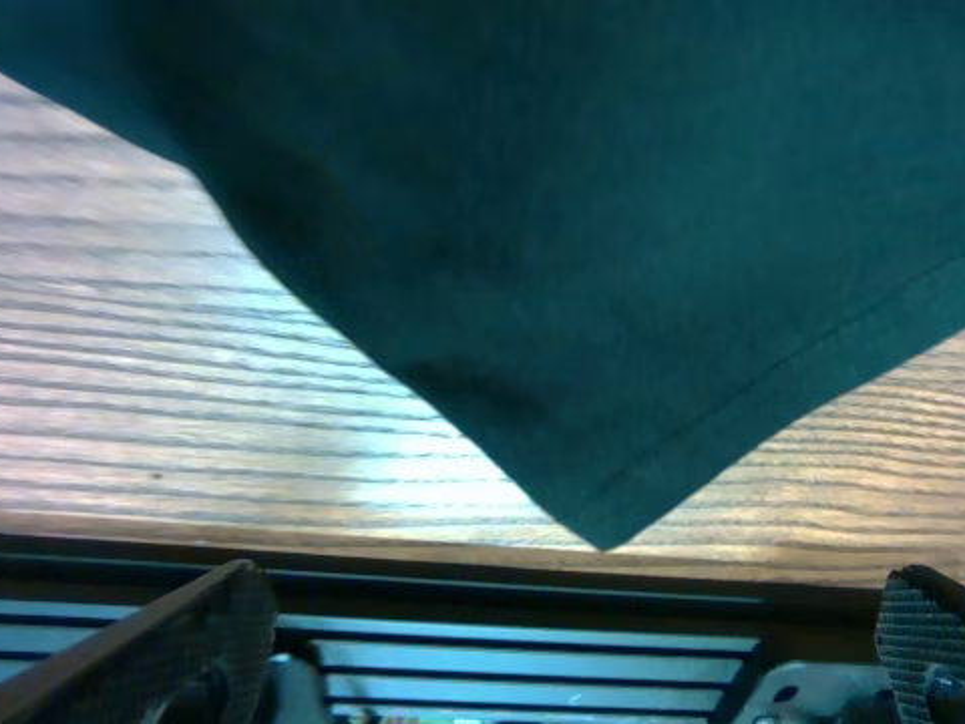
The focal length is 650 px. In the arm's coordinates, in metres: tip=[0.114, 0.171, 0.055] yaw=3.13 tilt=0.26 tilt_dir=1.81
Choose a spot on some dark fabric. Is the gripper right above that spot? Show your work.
Dark fabric: pixel (636, 212)
Where the gripper would land: (557, 337)
Error right in the image ≈ 0.016 m
Error up in the image ≈ 0.029 m
Image right, in the arm's axes = (cos(yaw), sin(yaw)) = (cos(3.13), sin(3.13)) = (-1.000, 0.012)
Image up, in the arm's axes = (-sin(yaw), cos(yaw)) = (-0.012, -1.000)
Move = error right * image right + error up * image up = 0.016 * (-1.000, 0.012) + 0.029 * (-0.012, -1.000) = (-0.016, -0.029) m
Target = tip + move = (0.114, 0.171) + (-0.016, -0.029) = (0.098, 0.142) m
Distance to move = sqrt((-0.016)^2 + (-0.029)^2) = 0.033 m
Lined up (within 0.02 m)? 0.033 >= 0.02, so no
